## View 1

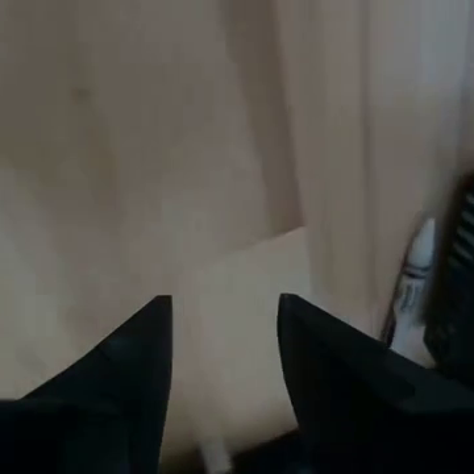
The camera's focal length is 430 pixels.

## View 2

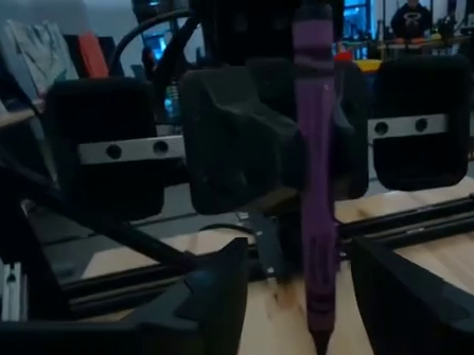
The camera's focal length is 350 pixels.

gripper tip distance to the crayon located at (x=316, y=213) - 2.0 cm
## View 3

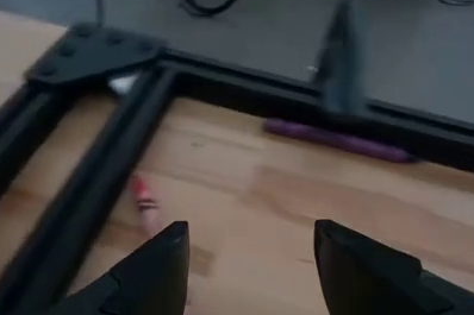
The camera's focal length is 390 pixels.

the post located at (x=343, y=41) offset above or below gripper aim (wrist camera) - Up: 4.9 cm
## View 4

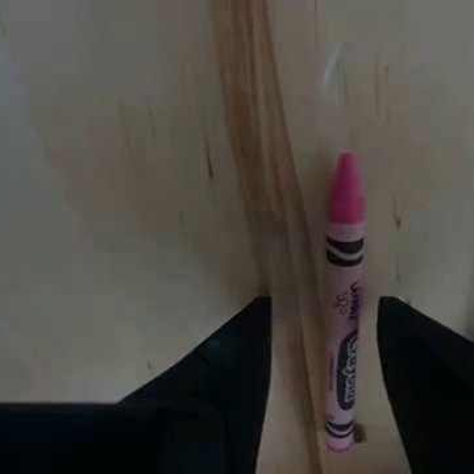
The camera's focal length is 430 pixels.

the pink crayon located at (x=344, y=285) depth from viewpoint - 10.3 cm
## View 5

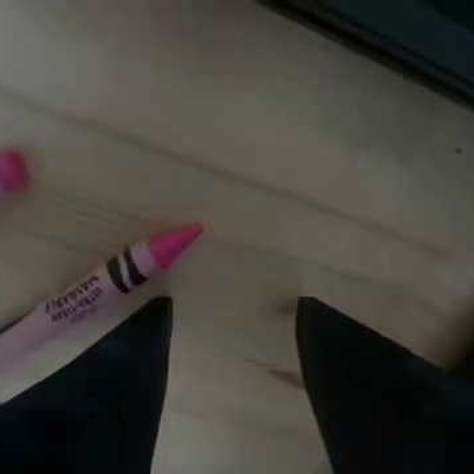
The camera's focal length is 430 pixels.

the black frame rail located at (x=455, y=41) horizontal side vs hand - Right
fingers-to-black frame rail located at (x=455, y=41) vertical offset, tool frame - Up: 6.3 cm
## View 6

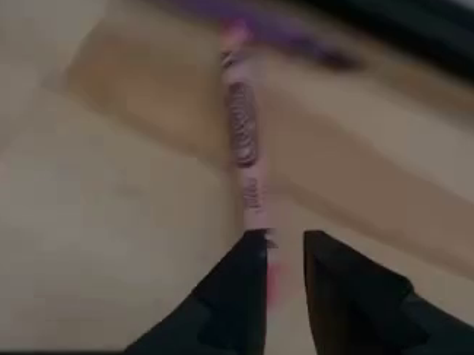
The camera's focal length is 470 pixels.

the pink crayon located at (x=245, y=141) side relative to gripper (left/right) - Left
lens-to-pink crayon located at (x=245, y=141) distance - 15.6 cm
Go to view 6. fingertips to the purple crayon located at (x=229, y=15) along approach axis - 7.8 cm
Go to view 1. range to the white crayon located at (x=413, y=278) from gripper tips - 11.2 cm
